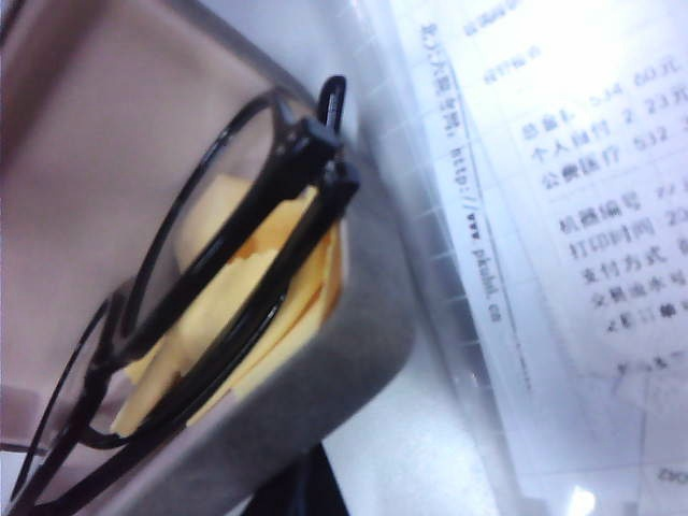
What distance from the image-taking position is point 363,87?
0.116m

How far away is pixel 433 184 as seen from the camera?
10.9cm

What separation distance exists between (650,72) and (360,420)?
0.099 m

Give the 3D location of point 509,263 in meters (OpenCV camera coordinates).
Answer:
(0.033, 0.002, 0.103)

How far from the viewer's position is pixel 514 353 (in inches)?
4.15

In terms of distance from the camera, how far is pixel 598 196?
0.092 m

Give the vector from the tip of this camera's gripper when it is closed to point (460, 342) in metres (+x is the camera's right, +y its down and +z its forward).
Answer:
(0.034, -0.017, 0.016)

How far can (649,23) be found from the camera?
0.085 m

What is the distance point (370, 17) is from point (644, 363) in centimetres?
9.3

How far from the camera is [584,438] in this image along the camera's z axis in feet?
0.328

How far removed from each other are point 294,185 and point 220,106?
6.9 cm

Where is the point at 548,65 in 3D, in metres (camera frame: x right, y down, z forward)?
(0.038, -0.037, 0.094)

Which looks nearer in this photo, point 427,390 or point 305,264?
point 305,264

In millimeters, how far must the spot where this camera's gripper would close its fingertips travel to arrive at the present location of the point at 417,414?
34

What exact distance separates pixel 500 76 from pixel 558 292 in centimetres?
4.5

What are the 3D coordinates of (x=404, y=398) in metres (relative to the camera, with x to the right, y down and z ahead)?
(0.013, 0.035, 0.120)

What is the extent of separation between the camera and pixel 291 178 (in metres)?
0.087

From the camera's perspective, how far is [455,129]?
0.345 feet

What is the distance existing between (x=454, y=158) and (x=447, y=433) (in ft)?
0.210

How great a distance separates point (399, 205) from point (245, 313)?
0.042 m

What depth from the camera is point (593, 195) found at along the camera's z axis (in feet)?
0.305

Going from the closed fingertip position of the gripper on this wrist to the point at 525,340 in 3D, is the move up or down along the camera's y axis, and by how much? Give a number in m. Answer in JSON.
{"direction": "up", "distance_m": 0.020}

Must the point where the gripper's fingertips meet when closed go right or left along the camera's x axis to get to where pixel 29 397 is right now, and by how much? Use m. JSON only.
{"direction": "left", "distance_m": 0.121}

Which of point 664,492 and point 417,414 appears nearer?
point 664,492

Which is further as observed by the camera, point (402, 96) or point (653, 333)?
point (402, 96)
